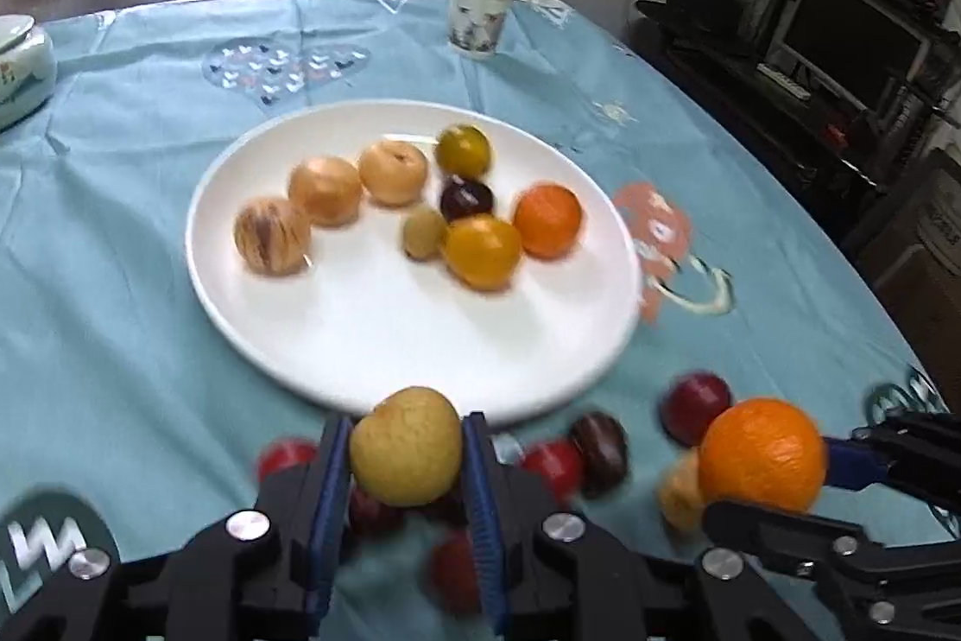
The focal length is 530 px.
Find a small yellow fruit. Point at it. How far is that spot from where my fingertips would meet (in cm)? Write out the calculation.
Where the fingertips would meet: at (401, 429), depth: about 13.1 cm
Small yellow fruit: at (406, 447), depth: about 11.2 cm
Forward = object depth - fingertip depth = 11.2 - 13.1 = -1.9 cm
Right of the fingertips: about 0.1 cm
Down from the fingertips: about -0.1 cm
Total distance = sqrt(forward^2 + right^2 + down^2) = sqrt((-1.9)^2 + 0.1^2 + (-0.1)^2) = 1.9 cm
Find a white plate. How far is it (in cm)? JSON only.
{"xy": [404, 339], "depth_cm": 26.7}
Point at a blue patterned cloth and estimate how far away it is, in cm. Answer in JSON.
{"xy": [59, 305], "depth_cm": 25.7}
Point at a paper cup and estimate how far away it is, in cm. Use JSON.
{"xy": [479, 15], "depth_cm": 49.6}
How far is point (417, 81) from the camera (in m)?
0.474
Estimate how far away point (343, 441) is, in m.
0.111
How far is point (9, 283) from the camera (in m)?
0.261
